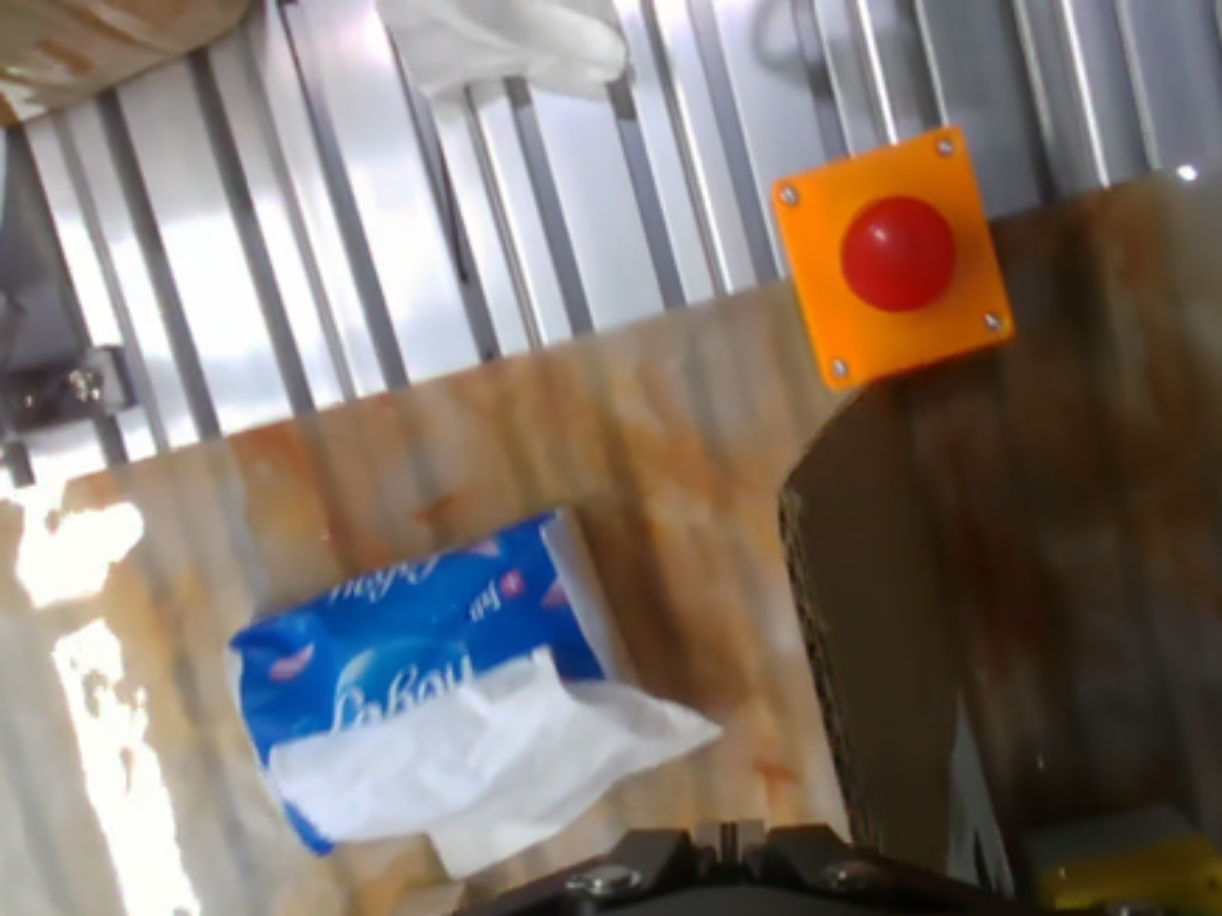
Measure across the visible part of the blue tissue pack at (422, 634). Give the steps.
True span ≈ 13.5 cm
Edges: (237, 683), (568, 597)
Apparent span = √((568 - 237)² + (683 - 597)²) = 342 px
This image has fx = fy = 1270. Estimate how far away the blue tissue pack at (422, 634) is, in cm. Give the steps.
Distance = focal length · true span / apparent span = 1270 · 13.5 / 342 = 50.1 cm
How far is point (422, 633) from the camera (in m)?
0.489
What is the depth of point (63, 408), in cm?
51.0
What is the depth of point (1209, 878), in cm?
48.2
